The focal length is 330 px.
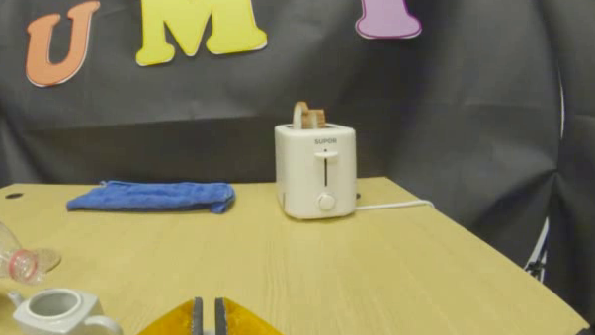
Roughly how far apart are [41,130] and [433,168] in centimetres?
111.4

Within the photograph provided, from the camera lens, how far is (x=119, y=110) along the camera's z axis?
0.714 m

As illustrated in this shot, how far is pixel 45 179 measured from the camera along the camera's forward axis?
763mm

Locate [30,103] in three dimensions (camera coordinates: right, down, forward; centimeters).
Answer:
(-83.8, -24.2, 71.3)

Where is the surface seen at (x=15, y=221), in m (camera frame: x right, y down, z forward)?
(-0.553, 0.133, 0.430)

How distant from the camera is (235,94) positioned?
700 mm

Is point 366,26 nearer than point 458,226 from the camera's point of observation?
No

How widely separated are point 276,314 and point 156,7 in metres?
0.846

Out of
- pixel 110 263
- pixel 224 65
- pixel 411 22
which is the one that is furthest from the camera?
pixel 224 65

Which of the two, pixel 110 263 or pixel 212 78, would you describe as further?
pixel 212 78

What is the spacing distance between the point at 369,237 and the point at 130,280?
12.76 inches

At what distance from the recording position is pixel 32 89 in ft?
2.336

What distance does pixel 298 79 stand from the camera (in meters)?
0.679

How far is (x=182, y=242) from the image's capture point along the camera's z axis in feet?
1.394

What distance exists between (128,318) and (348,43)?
0.685m

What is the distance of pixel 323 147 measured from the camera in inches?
19.10

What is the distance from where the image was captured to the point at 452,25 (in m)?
0.597

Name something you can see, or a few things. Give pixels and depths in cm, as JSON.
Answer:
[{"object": "wooden table", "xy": [369, 293], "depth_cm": 29.6}, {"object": "white teapot", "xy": [62, 320], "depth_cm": 14.2}, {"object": "white toaster", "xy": [315, 169], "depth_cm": 49.2}, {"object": "blue cloth", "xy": [153, 196], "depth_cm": 57.9}]
